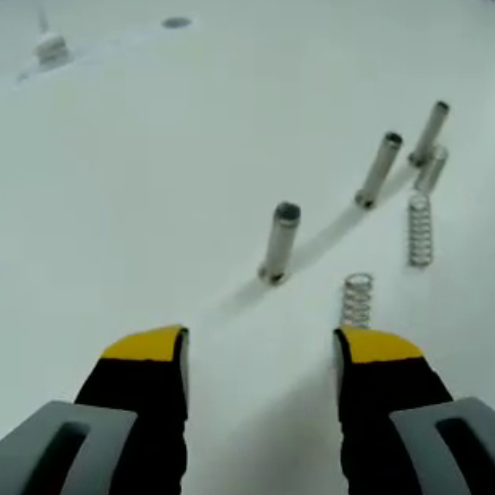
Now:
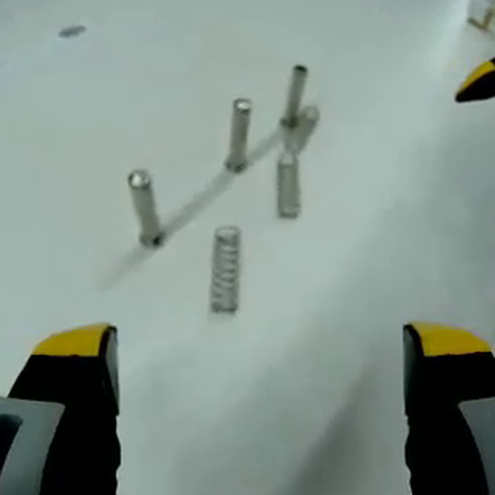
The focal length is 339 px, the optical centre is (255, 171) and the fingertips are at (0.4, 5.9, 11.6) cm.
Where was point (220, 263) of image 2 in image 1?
[348, 311]
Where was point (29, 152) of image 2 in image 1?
[126, 149]
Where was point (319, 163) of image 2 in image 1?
[449, 209]
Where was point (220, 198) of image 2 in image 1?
[347, 236]
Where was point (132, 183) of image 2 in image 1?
[281, 220]
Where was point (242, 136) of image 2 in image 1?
[384, 172]
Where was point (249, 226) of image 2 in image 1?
[378, 273]
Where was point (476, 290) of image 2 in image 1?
out of view
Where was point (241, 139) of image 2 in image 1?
[381, 175]
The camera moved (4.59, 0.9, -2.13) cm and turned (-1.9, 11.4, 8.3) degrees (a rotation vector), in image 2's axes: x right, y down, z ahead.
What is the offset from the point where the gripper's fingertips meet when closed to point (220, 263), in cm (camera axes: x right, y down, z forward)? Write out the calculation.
In image 1: (348, 311)
Lens distortion: too large to triangulate
Depth by eye ≈ 19.7 cm
Right of the camera ≈ -2.1 cm
Down from the camera ≈ 5.5 cm
Offset = (right, down, depth) - fingertips = (-2.1, 5.5, 19.7) - (0.4, 5.9, 11.6) = (-2.5, -0.4, 8.1) cm
Is that point where the fingertips would close? no
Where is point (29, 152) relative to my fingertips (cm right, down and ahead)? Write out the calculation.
In image 1: (126, 149)
Lens distortion: too large to triangulate
Depth by eye ≈ 23.9 cm
Right of the camera ≈ -19.0 cm
Down from the camera ≈ -1.7 cm
Offset = (right, down, depth) - fingertips = (-19.0, -1.7, 23.9) - (0.4, 5.9, 11.6) = (-19.4, -7.6, 12.3) cm
Is that point where the fingertips would close? no
